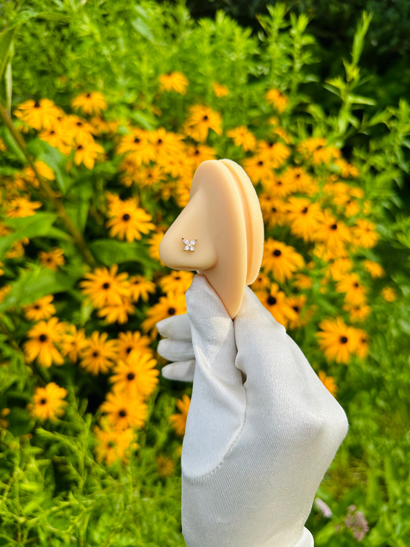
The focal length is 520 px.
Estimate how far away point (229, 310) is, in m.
0.39
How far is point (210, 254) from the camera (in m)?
0.38
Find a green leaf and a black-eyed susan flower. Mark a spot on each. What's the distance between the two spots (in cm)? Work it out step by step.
Green leaf: at (121, 253), depth ≈ 60.9 cm
Black-eyed susan flower: at (105, 286), depth ≈ 59.0 cm
Gap in the image plane ≈ 4.1 cm
Depth gap = 60.9 - 59.0 = 1.9 cm
Distance = sqrt(gap in the image plane^2 + depth gap^2) = sqrt(4.1^2 + 1.9^2) = 4.5 cm
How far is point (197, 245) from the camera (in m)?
0.38
